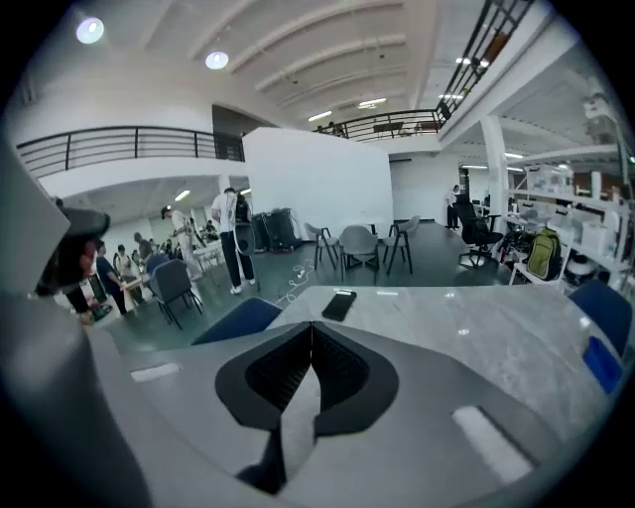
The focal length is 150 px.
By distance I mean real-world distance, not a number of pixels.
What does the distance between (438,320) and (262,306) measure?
535 mm

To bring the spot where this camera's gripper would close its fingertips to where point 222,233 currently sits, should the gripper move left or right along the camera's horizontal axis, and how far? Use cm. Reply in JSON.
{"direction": "left", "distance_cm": 127.4}

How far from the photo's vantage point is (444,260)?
2021 mm

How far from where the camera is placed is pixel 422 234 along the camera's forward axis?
342.7 centimetres

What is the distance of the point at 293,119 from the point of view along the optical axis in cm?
586.1

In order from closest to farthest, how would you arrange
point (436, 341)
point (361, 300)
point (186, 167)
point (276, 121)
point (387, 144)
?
point (436, 341), point (361, 300), point (186, 167), point (387, 144), point (276, 121)

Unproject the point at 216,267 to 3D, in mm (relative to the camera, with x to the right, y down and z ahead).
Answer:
(-2463, 462, 3387)

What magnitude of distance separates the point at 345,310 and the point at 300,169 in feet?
11.932

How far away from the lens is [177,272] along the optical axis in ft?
4.219

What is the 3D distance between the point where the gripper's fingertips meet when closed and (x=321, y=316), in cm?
37.3

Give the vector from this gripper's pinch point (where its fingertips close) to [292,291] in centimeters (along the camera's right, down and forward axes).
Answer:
(-29.6, 51.2, 185.4)

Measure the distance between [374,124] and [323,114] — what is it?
11.050ft

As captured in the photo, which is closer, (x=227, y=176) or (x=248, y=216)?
(x=248, y=216)

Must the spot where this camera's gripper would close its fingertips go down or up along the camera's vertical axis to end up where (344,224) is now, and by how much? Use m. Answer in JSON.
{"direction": "up", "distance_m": 0.399}

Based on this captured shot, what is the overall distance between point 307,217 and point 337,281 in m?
2.166

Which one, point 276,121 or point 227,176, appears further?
point 276,121

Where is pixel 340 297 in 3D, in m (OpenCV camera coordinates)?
(0.093, 0.172, 0.519)

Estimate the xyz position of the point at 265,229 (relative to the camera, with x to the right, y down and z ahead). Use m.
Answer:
(-1.246, -0.489, 3.678)

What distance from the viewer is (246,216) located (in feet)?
6.601

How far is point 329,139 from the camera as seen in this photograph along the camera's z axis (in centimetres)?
288.3

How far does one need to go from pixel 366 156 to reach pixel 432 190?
3094 mm

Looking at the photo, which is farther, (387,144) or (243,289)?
(387,144)

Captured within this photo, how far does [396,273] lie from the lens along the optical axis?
193.9cm

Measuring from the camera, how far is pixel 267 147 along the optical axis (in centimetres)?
351.2

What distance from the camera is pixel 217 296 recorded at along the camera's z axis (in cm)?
203.7

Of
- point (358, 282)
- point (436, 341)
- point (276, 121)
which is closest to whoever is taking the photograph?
point (436, 341)

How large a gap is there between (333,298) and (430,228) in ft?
16.120
